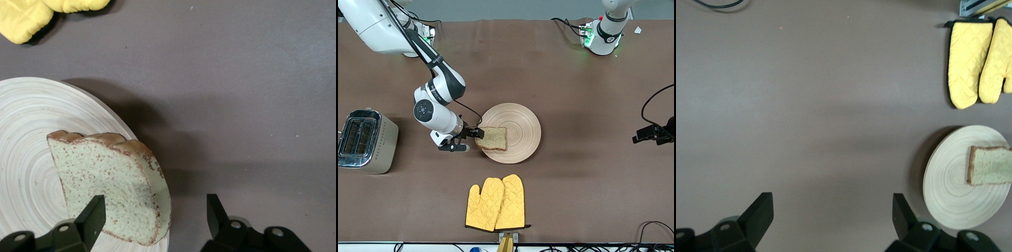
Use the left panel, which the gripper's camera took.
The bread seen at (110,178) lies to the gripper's left.
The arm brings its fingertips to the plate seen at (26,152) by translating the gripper 16.8 centimeters left, 1.7 centimeters up and 9.3 centimeters forward.
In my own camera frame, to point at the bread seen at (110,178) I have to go up.
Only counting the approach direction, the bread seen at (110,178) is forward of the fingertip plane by 0.7 centimeters.
